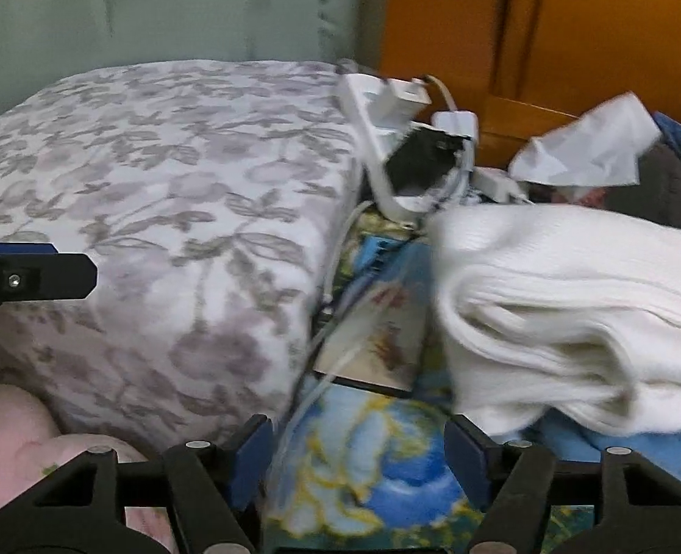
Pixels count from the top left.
Query: Does the blue floral bedsheet at (374, 484) fall at a range of less than 4.4 inches from the camera?
(A) No (B) Yes
Result: A
Query: Find the real distance, not the image one, between the folded white garment at (600, 325) and the blue floral bedsheet at (374, 484).
(A) 6.4 inches (B) 3.6 inches
Result: A
Query: Roughly how much farther back than the folded white garment at (600, 325) is the spot at pixel (375, 32)?
(A) 30.5 inches (B) 16.7 inches
Result: B
